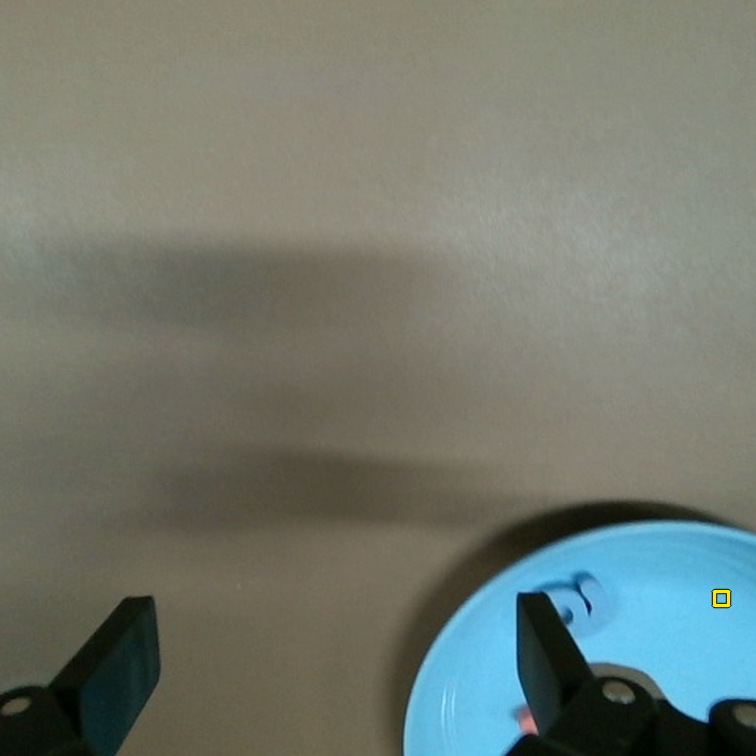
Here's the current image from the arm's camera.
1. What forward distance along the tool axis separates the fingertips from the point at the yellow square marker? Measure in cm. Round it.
About 7 cm.
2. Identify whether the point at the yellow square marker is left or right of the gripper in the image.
Right.
